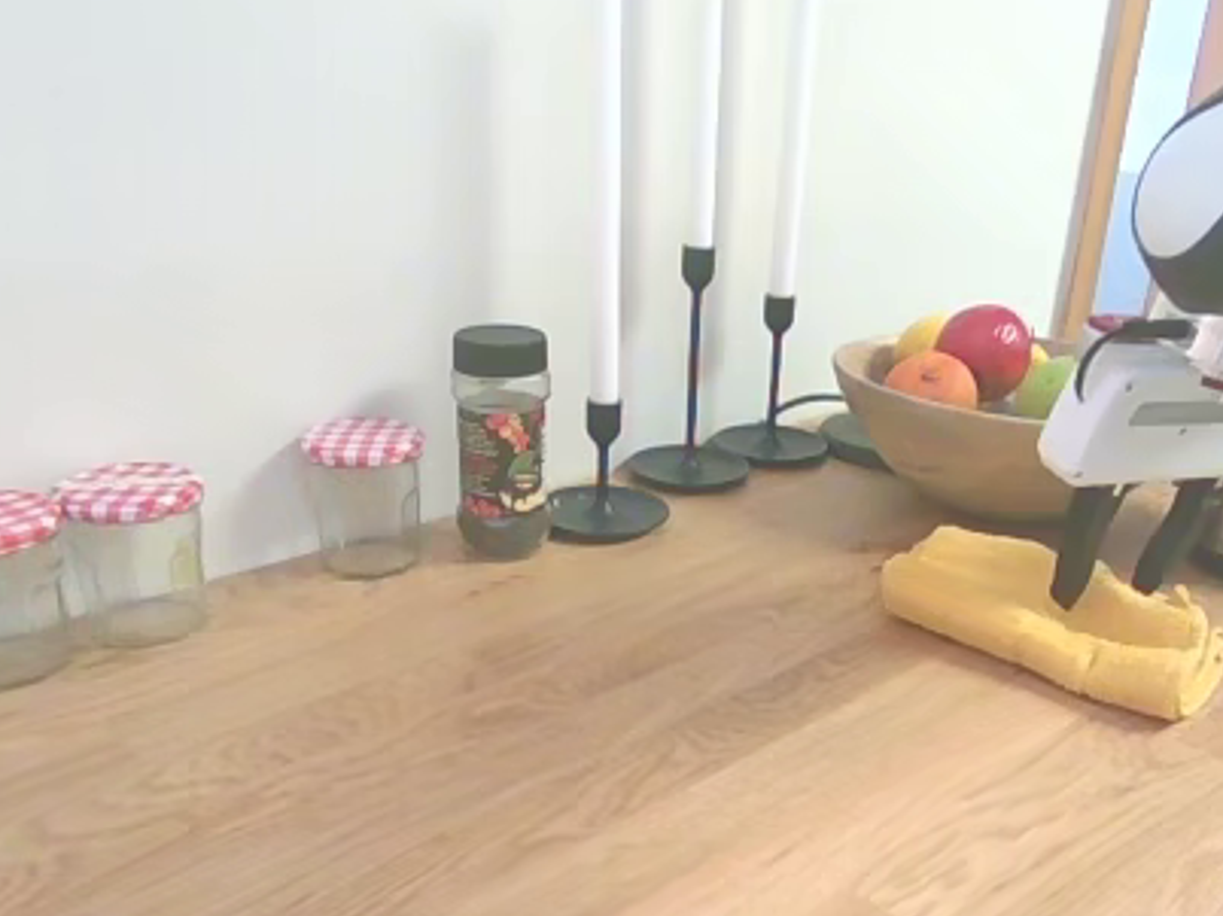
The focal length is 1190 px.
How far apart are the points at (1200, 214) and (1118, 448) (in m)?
0.178
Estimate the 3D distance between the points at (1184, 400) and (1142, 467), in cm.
4.4
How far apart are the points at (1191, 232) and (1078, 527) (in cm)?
24.7
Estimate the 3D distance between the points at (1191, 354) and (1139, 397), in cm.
3.9
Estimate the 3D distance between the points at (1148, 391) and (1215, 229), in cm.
15.3
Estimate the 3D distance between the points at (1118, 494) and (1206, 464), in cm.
6.1
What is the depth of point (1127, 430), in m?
0.671
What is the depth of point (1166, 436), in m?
0.690
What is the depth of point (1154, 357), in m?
0.661
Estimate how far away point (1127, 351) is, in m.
0.655
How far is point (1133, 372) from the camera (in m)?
0.647
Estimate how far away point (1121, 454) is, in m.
0.680
